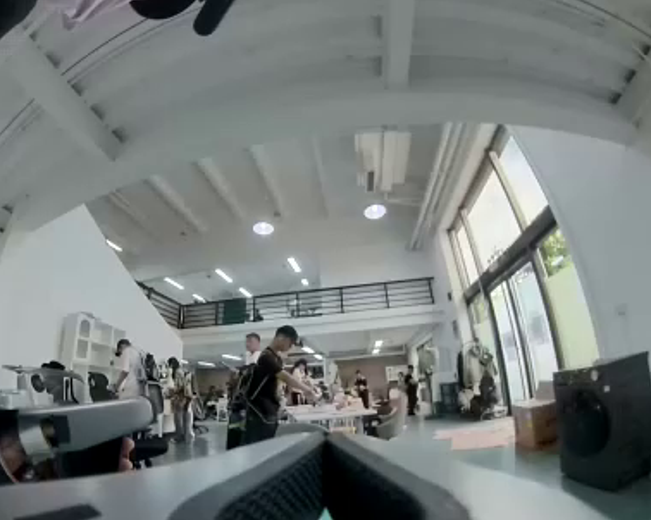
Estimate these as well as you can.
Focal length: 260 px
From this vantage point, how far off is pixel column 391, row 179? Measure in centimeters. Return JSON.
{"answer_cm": 575.4}
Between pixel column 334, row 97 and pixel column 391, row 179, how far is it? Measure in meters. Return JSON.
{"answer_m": 4.706}
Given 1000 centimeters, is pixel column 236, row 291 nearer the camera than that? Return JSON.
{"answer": true}
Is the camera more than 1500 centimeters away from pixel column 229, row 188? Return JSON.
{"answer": false}
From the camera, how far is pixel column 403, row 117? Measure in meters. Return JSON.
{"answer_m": 1.440}
